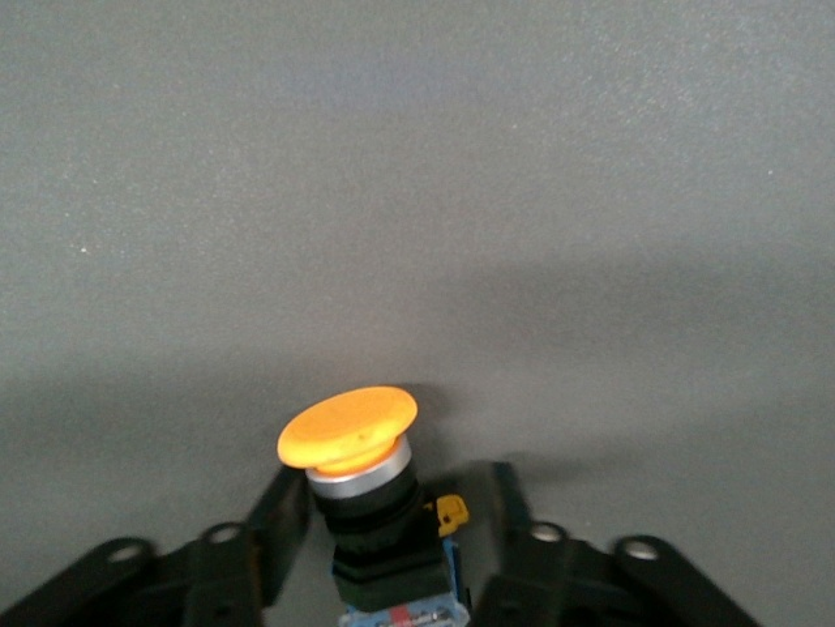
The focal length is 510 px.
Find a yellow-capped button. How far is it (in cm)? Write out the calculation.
Pixel: (346, 434)
Opposite edges: (281, 460), (416, 406)
Size in the image = sqrt((416 - 281)**2 + (460 - 406)**2) = 145 px
Actual size ~ 4.0 cm
Depth = focal length * actual size / size in the image = 510 * 4.0 / 145 = 14.1 cm
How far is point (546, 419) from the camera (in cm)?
16.0
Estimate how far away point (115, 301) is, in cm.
15.3
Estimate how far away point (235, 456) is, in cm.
16.1
